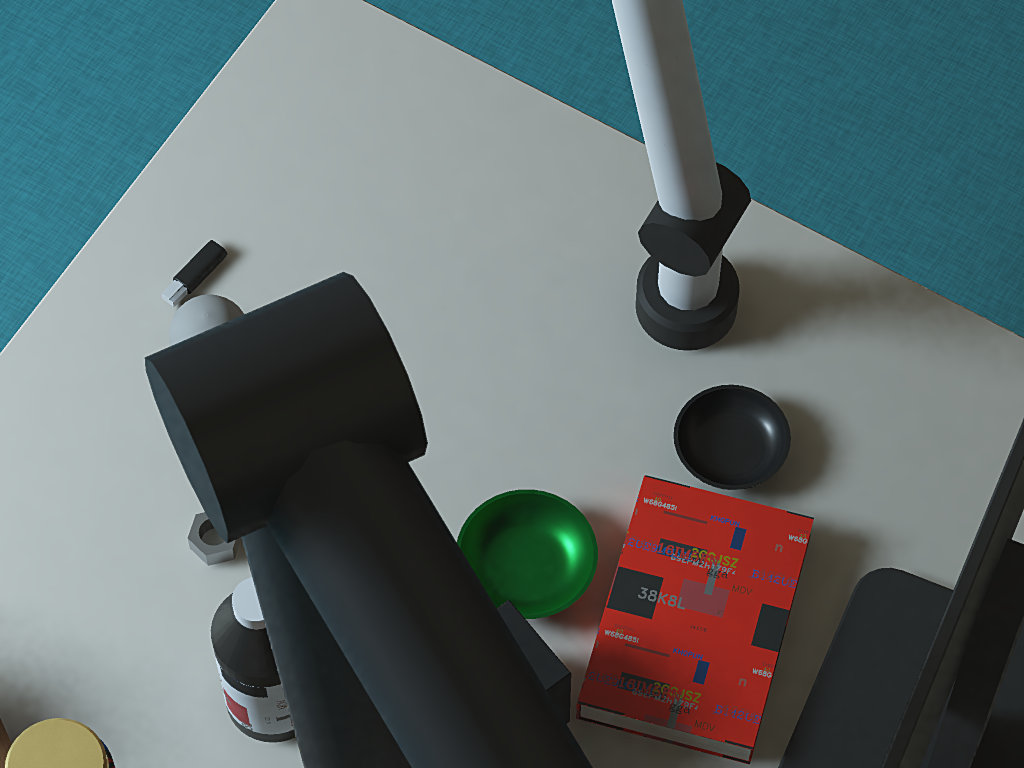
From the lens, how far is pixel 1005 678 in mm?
2075

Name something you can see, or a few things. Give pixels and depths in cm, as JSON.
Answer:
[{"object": "plug", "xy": [194, 272], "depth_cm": 222.0}, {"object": "bowl", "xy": [732, 437], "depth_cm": 216.6}]

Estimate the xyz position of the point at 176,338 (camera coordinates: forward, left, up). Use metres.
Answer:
(2.158, 0.232, 0.031)

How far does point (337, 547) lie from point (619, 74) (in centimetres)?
183.2

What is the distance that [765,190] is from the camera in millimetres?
3101

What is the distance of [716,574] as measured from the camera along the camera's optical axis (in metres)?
2.092

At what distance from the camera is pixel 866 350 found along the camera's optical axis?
2.202 meters

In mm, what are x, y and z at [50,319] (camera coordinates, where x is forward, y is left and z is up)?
(2216, 328, 46)

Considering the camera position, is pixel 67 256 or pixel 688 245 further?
pixel 67 256

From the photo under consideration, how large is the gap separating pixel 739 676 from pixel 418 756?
0.699 m

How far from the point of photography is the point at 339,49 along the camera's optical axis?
2.322 meters

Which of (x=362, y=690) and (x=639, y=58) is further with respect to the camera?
(x=639, y=58)

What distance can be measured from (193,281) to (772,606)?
0.477 meters

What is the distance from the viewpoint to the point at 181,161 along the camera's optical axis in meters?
2.277

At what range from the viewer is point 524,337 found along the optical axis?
220.8 cm

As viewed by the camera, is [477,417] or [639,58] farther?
[477,417]

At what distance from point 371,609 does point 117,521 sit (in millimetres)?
790

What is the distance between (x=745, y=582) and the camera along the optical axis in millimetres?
2089
